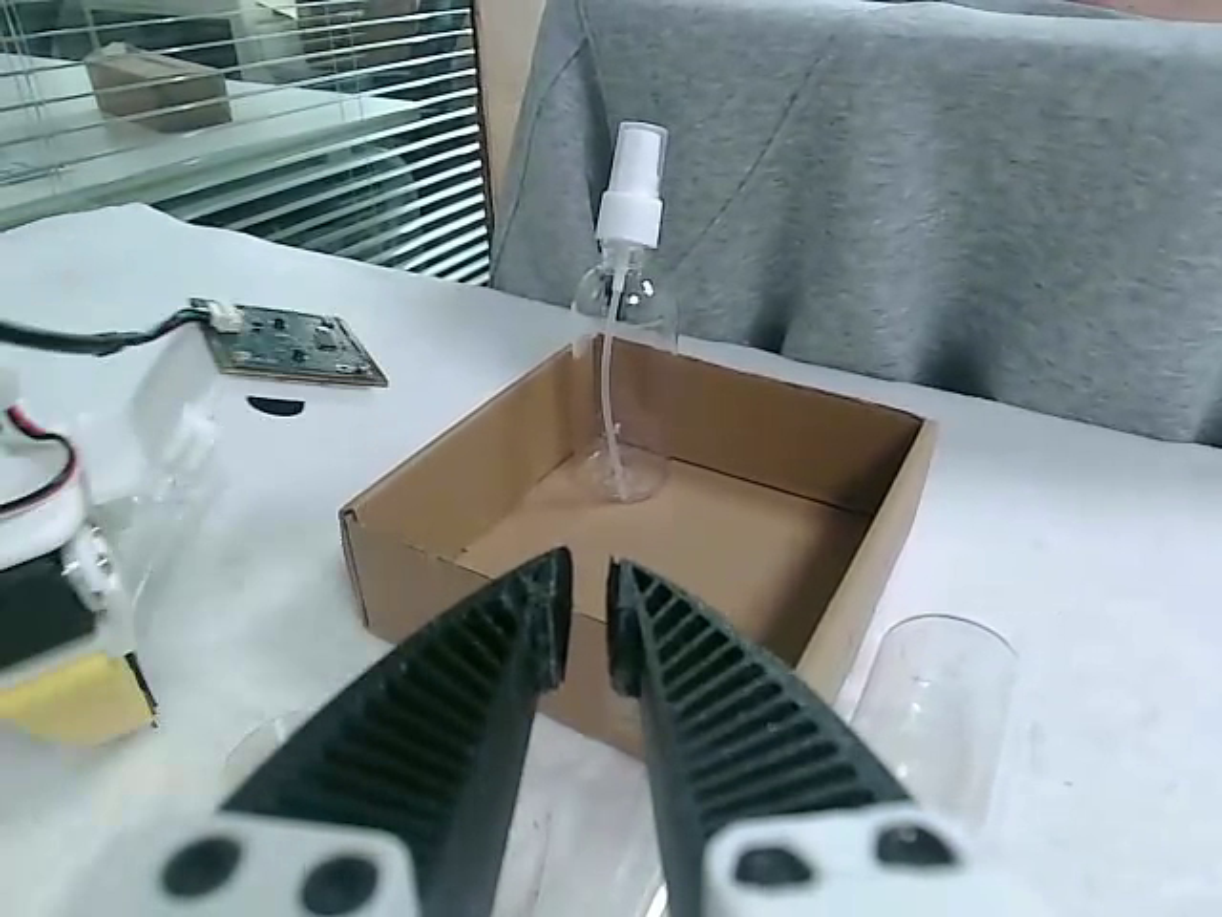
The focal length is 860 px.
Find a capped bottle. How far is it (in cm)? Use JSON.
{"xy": [621, 363], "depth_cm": 34.7}
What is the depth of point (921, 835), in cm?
7.7
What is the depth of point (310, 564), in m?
0.335
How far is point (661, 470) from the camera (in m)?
0.380
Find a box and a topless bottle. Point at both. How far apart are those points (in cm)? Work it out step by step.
Box: at (764, 553), depth ≈ 34.8 cm
Topless bottle: at (938, 707), depth ≈ 28.1 cm
Difference in the image plane ≈ 6.3 cm
Depth difference = 34.8 − 28.1 = 6.7 cm
Total distance = √(difference in the image plane² + depth difference²) = √(6.3² + 6.7²) = 9.2 cm
